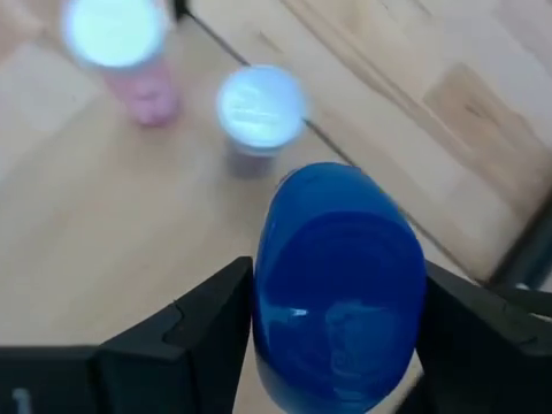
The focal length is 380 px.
Q: In the camera's image, would moving the blue cap located at 339,271 straight to the left head it toward the white-capped reddish bottle located at 115,29?
[A] no [B] yes
A: B
Q: Which side of the white-capped reddish bottle located at 115,29 is its far side from the gripper, left or right, as the camera sees it?
[A] right [B] left
A: B
